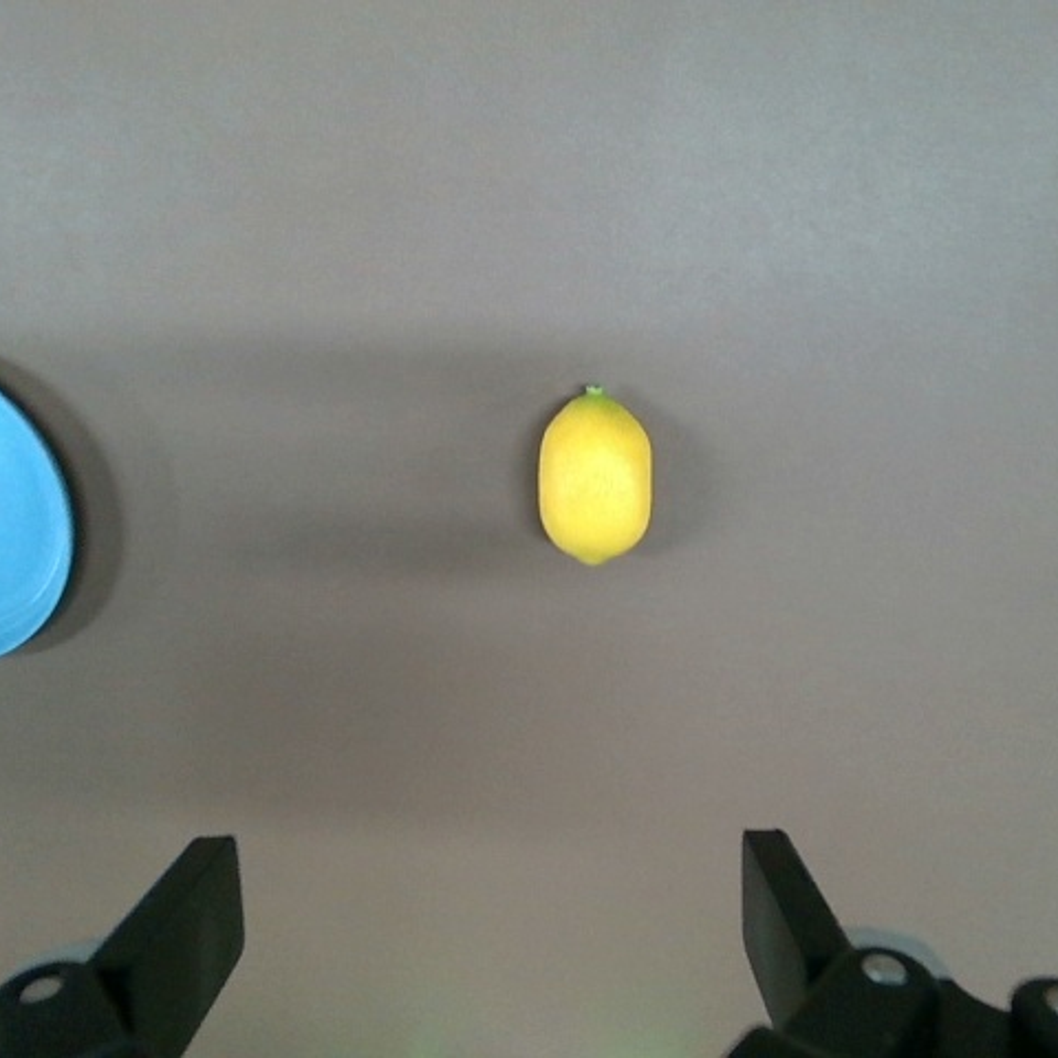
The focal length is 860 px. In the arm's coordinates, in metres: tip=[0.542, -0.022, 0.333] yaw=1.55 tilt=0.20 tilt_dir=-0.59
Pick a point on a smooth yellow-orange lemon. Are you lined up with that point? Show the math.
Smooth yellow-orange lemon: at (596, 450)
Where the gripper would land: (581, 499)
Gap right in the image ≈ 0.007 m
Gap up in the image ≈ 0.024 m
Image right, in the arm's axes = (cos(yaw), sin(yaw)) = (cos(1.55), sin(1.55)) = (0.021, 1.000)
Image up, in the arm's axes = (-sin(yaw), cos(yaw)) = (-1.000, 0.021)
Move = gap right · image right + gap up · image up = 0.007 · (0.021, 1.000) + 0.024 · (-1.000, 0.021) = (-0.024, 0.008) m
New position = tip + move = (0.542, -0.022) + (-0.024, 0.008) = (0.518, -0.014) m
Length of the move = √((-0.024)² + 0.008²) = 0.025 m
Lined up (within 0.02 m)? 0.025 ≥ 0.02, so no
